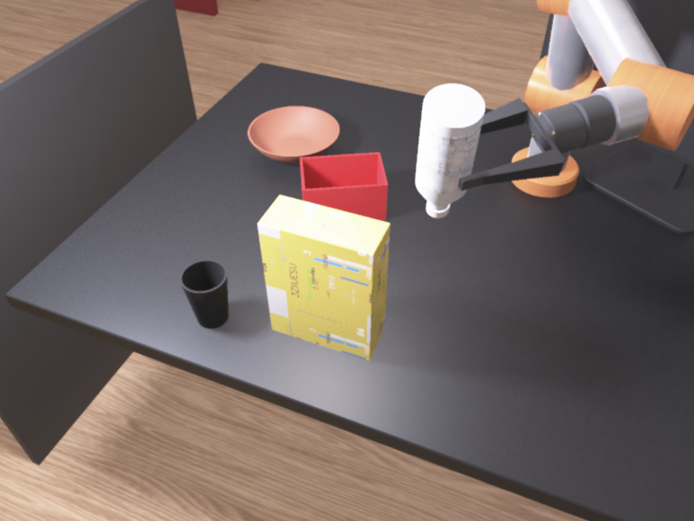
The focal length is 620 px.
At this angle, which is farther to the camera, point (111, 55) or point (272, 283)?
point (111, 55)

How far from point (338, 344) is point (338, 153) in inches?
19.21

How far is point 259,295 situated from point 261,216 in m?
0.19

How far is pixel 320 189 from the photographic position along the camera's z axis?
1023 millimetres

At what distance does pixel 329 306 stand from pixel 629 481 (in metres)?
0.42

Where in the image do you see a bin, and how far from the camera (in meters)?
(346, 176), 1.121 meters

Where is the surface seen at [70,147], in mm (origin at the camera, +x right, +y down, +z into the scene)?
(-583, -237, 1319)

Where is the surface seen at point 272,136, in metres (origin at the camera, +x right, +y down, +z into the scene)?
(-0.150, -0.250, 1.255)

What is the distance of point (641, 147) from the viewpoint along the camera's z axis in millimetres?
1239

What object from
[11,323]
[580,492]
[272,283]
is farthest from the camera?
[11,323]

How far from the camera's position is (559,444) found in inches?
30.51

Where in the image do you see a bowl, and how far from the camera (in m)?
(294, 133), 1.270 m

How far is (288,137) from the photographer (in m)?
1.26

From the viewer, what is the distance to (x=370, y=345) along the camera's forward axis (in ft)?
2.77

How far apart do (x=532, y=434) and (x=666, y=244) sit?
460 mm

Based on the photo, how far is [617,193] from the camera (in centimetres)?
111.8

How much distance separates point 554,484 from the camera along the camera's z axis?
0.74 m

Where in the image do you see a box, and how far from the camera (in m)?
(325, 275), 0.782 m

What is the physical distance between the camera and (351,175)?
1.12m

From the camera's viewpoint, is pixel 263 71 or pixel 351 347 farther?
pixel 263 71

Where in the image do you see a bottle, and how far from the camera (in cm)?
(447, 144), 68.0 cm
